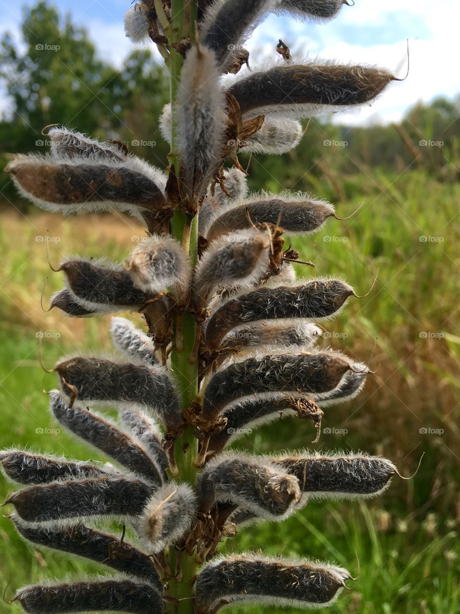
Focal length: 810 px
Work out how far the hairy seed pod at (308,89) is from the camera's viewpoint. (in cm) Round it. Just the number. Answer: 20
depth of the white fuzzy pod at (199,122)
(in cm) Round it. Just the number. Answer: 18
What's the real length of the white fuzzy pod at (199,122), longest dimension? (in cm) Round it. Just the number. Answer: 4
